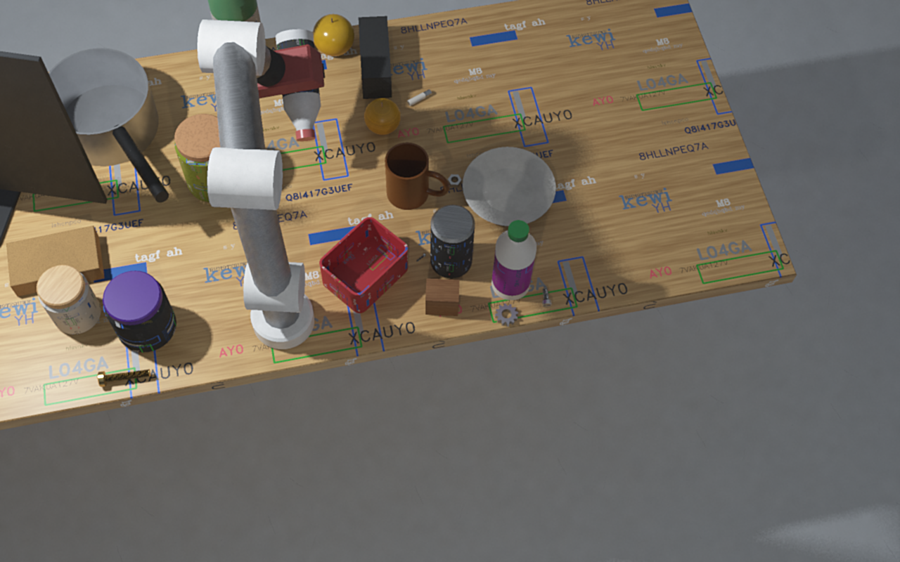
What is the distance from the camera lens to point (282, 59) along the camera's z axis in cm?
165.7

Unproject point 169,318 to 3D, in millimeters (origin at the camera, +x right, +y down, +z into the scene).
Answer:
(-415, 56, 1700)

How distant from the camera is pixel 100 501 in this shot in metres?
2.284

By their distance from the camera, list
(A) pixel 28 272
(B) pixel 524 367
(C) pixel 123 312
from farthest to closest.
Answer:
(B) pixel 524 367, (A) pixel 28 272, (C) pixel 123 312

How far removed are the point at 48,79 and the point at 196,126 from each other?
30.3 cm

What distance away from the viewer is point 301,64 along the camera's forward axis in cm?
166.0

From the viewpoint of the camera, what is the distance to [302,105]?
1765 millimetres

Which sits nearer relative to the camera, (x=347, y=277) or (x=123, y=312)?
(x=123, y=312)

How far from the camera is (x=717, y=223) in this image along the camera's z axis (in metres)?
1.855

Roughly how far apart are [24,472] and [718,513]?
1.395 meters

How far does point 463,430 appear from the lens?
2369 mm

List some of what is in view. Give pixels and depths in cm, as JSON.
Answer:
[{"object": "pot", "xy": [107, 103], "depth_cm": 193.3}, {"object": "block", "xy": [375, 57], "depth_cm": 192.3}]

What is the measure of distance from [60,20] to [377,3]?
78.1cm

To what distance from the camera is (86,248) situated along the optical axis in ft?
5.805

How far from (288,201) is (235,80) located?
0.417 meters

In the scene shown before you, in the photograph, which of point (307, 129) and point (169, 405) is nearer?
point (307, 129)

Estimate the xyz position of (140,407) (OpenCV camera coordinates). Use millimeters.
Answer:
(-640, 261, 2378)

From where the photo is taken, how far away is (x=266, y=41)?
6.579 feet
